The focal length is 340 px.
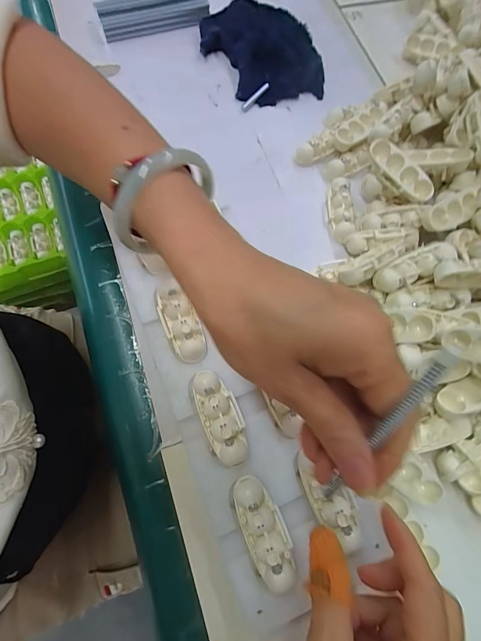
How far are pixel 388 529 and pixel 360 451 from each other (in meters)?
0.081

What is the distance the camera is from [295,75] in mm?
359

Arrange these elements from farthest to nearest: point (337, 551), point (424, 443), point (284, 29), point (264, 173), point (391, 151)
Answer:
point (284, 29), point (264, 173), point (391, 151), point (424, 443), point (337, 551)

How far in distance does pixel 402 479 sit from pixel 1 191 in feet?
2.044

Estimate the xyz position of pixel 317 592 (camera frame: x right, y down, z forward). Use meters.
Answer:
(0.039, 0.137, 0.173)

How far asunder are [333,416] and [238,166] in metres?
0.273

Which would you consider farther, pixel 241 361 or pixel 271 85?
pixel 271 85

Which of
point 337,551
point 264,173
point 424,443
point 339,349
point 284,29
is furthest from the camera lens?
point 284,29

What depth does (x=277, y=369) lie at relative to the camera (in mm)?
140

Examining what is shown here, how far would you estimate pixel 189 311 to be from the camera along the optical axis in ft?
0.809

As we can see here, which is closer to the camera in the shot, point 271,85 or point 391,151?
point 391,151

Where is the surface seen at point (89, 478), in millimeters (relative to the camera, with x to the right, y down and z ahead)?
(-162, 171, 371)

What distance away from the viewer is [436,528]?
268mm

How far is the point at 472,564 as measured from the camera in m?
0.253

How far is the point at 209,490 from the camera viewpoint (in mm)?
222

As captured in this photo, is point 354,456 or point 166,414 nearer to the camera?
point 354,456

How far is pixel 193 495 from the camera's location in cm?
22.6

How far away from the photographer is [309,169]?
331 mm

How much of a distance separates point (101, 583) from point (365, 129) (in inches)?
20.22

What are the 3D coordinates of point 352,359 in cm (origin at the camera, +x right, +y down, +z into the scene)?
(4.2, 1.5, 13.1)

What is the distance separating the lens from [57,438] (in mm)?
379

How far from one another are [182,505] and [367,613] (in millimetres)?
119

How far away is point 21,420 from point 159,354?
0.111 meters
